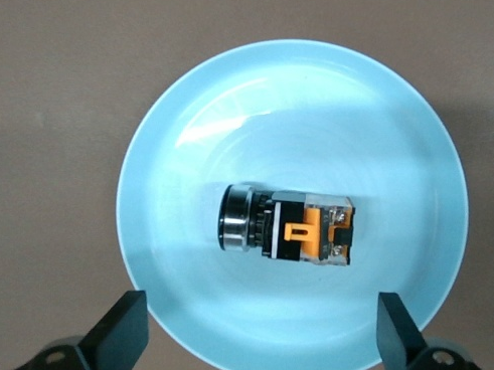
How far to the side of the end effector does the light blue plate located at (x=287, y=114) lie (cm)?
Right 1.0cm.

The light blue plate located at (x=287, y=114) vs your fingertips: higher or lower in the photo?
Higher.

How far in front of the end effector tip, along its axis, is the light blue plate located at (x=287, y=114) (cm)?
About 5.7cm.

